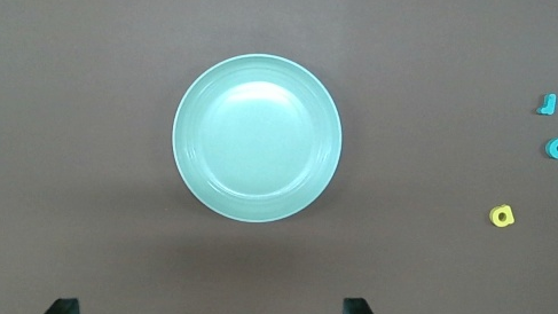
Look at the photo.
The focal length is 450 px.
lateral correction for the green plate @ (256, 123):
Right: 2.8 cm
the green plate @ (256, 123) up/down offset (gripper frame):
Up: 5.0 cm
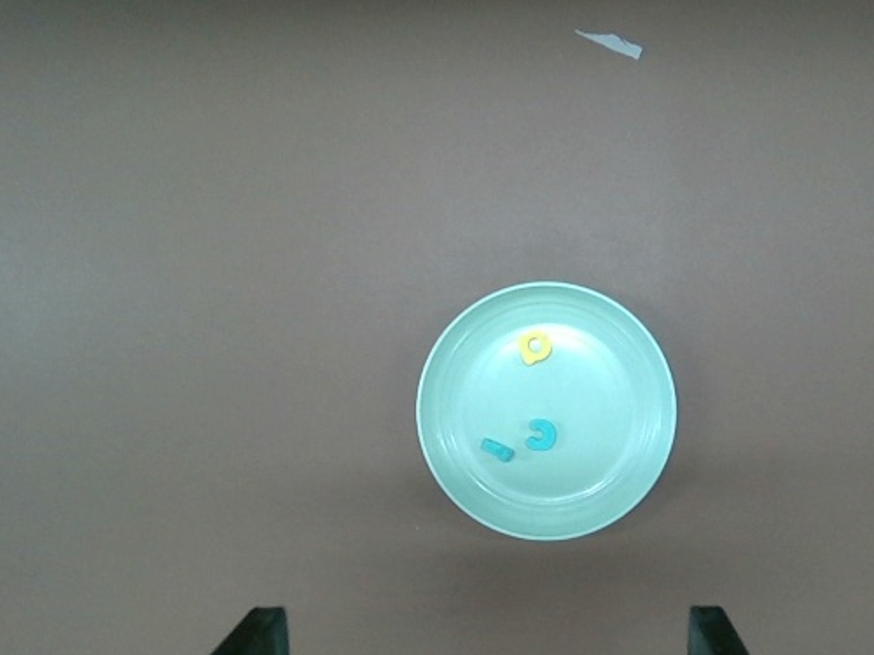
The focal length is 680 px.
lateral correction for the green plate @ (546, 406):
Right: 2.0 cm
